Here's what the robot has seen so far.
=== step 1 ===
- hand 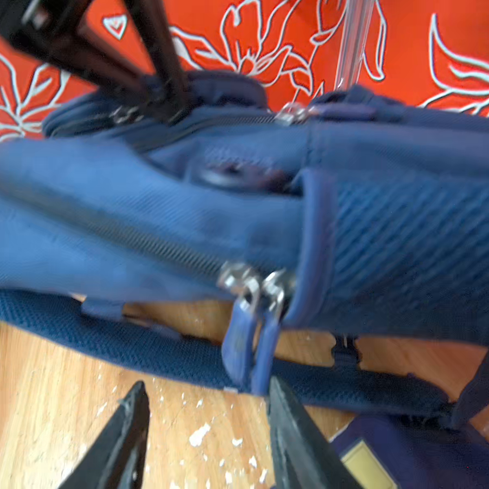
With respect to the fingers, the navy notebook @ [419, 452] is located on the right.
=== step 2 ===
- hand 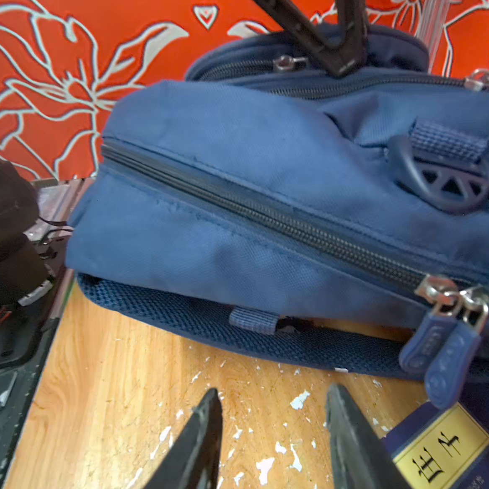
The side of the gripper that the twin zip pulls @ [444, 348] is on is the right.
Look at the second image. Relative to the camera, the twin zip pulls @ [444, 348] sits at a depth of 0.104 m.
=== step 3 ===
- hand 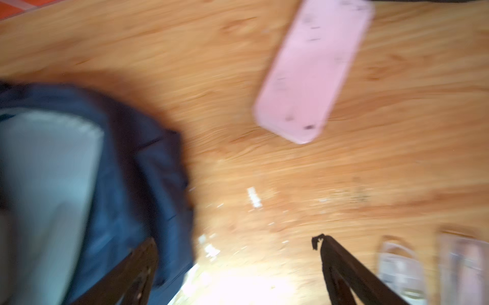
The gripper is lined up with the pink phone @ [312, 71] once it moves 0.104 m to the right and 0.069 m up.
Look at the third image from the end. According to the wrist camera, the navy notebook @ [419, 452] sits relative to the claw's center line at 0.138 m down.
